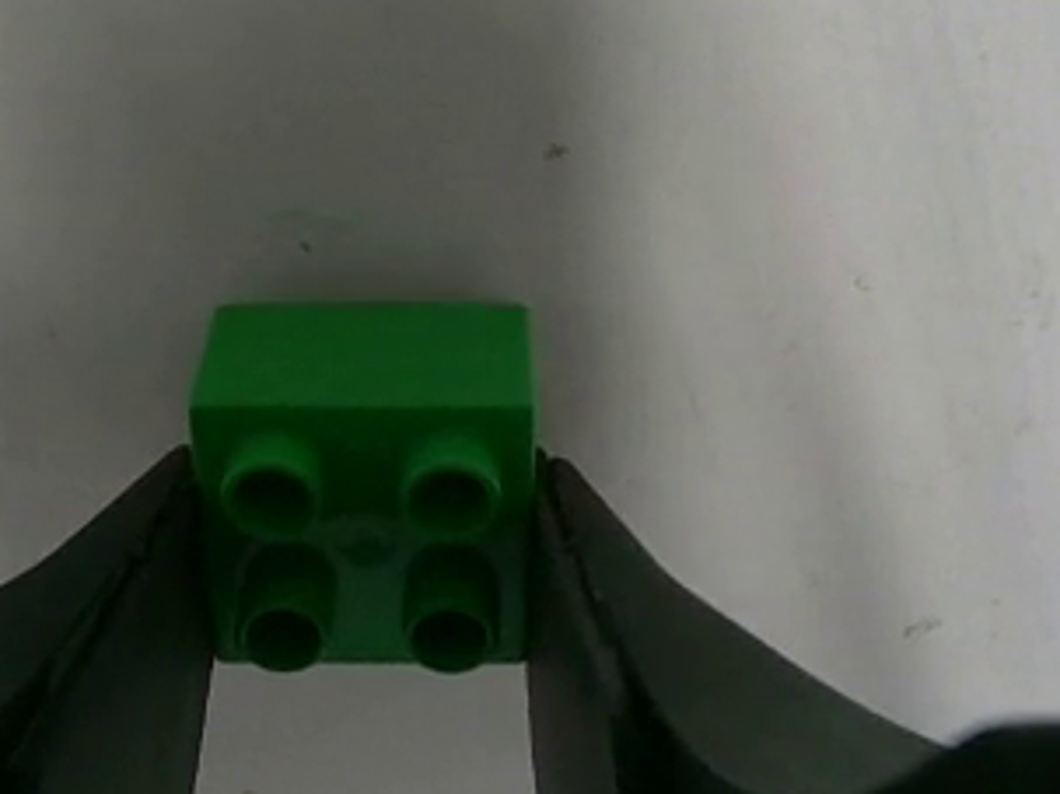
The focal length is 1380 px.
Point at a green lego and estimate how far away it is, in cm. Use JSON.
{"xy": [365, 435], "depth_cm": 12.6}
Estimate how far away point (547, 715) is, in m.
0.117
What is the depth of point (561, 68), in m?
0.129
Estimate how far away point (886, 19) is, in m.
0.126
